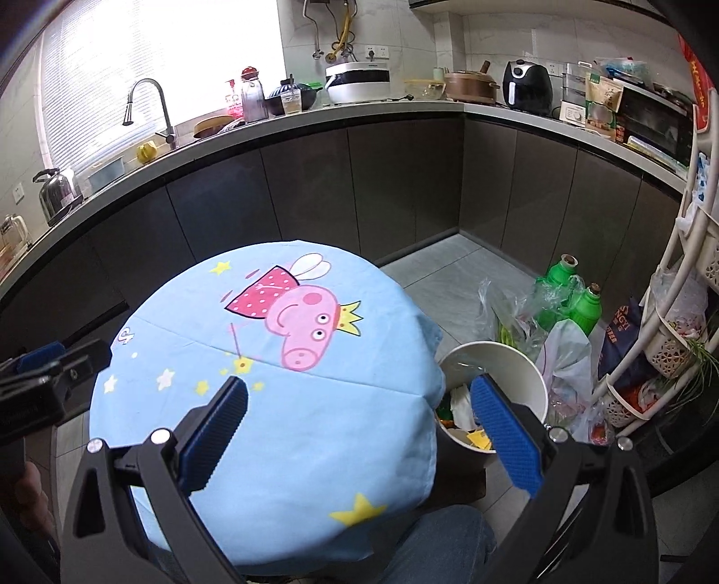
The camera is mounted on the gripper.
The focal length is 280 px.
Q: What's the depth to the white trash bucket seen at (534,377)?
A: 376 mm
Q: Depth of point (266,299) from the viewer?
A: 424 mm
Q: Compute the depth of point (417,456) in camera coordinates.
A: 244 mm
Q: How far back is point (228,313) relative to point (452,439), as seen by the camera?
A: 91 mm
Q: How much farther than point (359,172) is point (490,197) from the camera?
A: 224 mm
